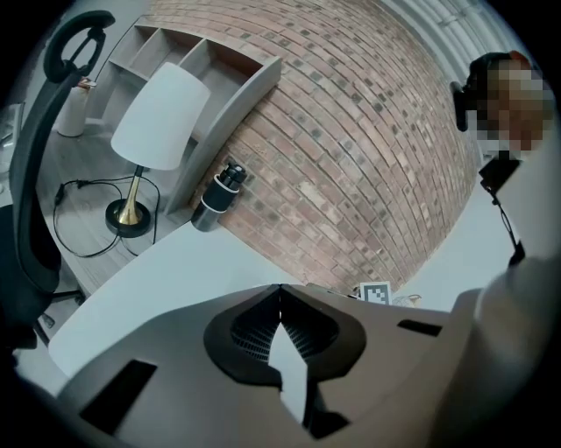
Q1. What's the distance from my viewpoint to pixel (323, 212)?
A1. 52.3 cm.

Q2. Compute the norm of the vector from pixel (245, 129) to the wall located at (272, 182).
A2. 21.7 cm.

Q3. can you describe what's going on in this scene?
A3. it's a wide, fisheye view of a room with a brick-patterned wall, seen from above a gripper. on the left there's a desk with a lamp, a shelf unit and some cables, and a dark bottle-like object stands near the wall. a printed black and white marker sits near the gripper, and part of the upper right is pixelated.

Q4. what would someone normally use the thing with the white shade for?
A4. lighting up a room or desk

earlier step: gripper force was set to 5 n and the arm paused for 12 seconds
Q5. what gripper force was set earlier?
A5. the gripper force was set to 5 n.

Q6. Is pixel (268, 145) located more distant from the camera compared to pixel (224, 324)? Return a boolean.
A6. True

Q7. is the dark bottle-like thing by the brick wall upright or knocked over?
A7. it's standing upright.

